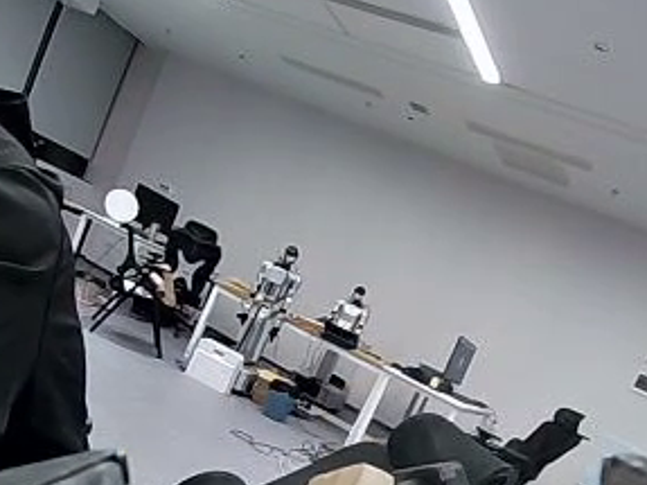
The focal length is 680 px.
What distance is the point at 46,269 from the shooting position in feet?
2.38

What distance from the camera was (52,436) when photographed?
768mm

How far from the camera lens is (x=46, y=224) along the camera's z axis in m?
0.74

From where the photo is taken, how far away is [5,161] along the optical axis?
0.78m

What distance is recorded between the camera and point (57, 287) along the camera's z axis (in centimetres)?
78.6
